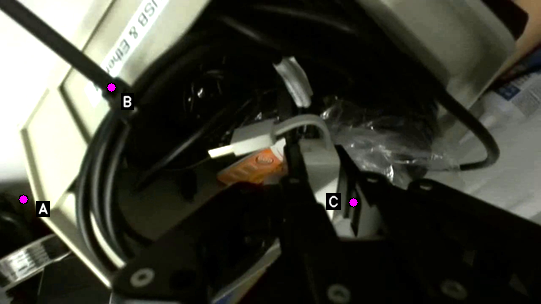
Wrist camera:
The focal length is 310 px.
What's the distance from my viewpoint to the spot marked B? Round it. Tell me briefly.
I'd say 13 cm.
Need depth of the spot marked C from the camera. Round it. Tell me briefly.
About 13 cm.
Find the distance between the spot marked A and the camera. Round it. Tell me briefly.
About 28 cm.
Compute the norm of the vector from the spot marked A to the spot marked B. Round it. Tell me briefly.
That's roughly 23 cm.
